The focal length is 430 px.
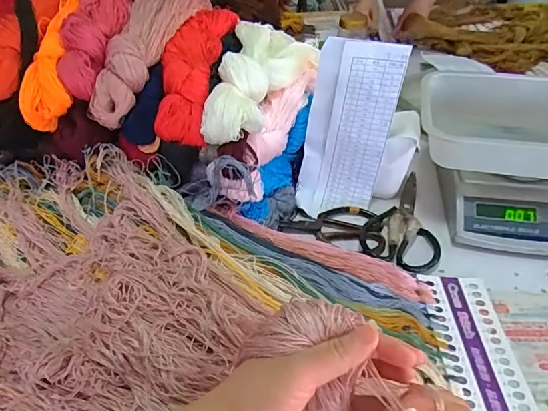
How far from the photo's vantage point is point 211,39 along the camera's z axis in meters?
0.69

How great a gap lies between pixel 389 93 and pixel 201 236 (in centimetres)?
33.3

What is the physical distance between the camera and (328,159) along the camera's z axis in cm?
71.5

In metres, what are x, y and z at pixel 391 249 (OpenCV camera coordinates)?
(0.165, 0.064, 0.650)

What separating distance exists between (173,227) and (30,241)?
7.97 inches

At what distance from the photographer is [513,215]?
66.4 centimetres

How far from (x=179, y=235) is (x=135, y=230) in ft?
0.20

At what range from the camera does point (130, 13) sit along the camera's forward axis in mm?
654

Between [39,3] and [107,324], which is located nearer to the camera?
[107,324]

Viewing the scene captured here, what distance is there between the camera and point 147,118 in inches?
24.12

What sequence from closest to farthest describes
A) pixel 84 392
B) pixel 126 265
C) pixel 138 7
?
pixel 84 392
pixel 126 265
pixel 138 7

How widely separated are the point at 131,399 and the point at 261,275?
21.4 centimetres

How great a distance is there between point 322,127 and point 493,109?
0.30 metres

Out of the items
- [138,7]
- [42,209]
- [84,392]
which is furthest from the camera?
[138,7]

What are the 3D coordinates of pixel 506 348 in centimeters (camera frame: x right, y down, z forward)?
(27.1, 17.0, 54.4)

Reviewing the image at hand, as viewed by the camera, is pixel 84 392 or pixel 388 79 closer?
pixel 84 392

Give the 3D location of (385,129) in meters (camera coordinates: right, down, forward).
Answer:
(0.160, -0.112, 0.671)

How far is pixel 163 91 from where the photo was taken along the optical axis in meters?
0.62

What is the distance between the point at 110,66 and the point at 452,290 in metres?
0.56

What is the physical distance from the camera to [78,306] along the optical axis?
53.8 cm

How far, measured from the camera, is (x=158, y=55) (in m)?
0.63

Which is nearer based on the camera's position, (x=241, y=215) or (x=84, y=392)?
(x=84, y=392)

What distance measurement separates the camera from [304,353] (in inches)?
11.04
